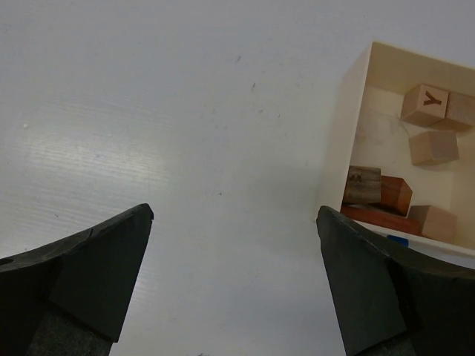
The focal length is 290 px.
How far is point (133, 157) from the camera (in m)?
0.300
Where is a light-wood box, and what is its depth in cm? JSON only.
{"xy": [368, 136], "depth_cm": 31.8}
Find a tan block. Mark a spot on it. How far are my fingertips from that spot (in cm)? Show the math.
Where the fingertips would meet: at (233, 212), depth ≈ 14.9 cm
Tan block: at (459, 119), depth ≈ 29.2 cm
Forward = object depth − fingertip depth = 29.2 − 14.9 = 14.3 cm
Right of the fingertips ≈ 22.3 cm
Down from the fingertips ≈ -7.7 cm
Total distance = √(forward² + right² + down²) = √(14.3² + 22.3² + (-7.7)²) = 27.6 cm
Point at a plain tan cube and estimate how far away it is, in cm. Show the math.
Position in the image: (424, 105)
Edge pixels: (420, 126), (428, 86)
Size in the image = √((428 − 420)² + (126 − 86)²) = 41 px
Actual size ≈ 4.3 cm
Depth = focal length × actual size ÷ size in the image = 290 × 4.3 ÷ 41 = 30.4 cm
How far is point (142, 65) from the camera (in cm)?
31.5
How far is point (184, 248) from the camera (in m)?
0.289
